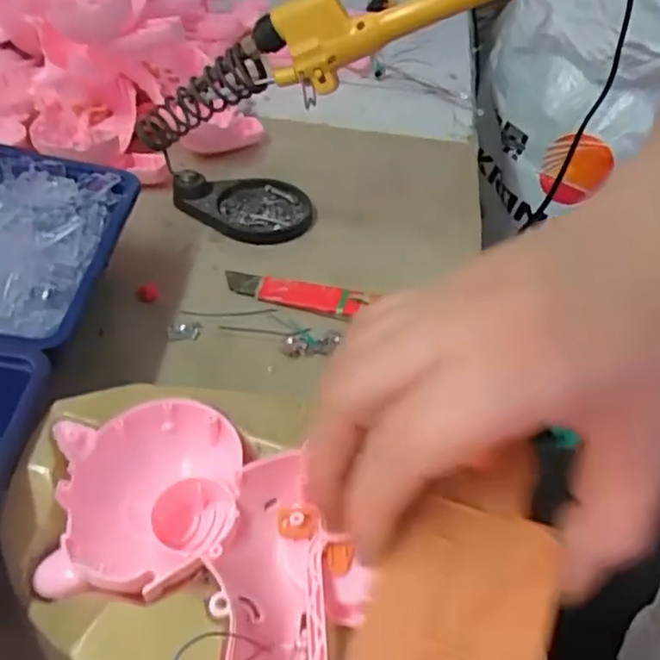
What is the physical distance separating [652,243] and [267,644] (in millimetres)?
165

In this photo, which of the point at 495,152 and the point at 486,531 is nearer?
the point at 486,531

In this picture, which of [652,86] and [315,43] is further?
[652,86]

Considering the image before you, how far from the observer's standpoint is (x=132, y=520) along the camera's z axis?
0.235m

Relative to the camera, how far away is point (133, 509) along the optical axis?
0.236 metres

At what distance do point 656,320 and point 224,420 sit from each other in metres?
0.154

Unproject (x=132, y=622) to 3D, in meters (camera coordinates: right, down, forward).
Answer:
(-0.059, 0.088, 0.188)

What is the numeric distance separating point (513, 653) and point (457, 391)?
0.065 meters

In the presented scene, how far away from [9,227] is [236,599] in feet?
0.737

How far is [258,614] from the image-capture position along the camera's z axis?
8.01 inches

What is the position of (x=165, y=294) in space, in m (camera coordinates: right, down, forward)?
(-0.096, -0.021, 0.367)

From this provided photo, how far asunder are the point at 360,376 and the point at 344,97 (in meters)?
0.483

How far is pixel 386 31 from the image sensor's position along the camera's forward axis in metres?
0.347

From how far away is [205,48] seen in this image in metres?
0.622

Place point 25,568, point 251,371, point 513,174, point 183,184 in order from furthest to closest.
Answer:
point 513,174 > point 183,184 > point 251,371 > point 25,568

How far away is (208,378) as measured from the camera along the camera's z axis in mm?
330

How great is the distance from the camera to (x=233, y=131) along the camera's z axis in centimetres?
49.2

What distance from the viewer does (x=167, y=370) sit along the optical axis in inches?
13.04

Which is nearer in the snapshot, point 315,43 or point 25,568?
point 25,568

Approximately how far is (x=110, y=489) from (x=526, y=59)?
0.707 metres

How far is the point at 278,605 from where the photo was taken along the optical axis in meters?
0.210

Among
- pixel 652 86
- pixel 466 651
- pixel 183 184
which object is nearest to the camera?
pixel 466 651

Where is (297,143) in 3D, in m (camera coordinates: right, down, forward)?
(-0.027, -0.154, 0.515)
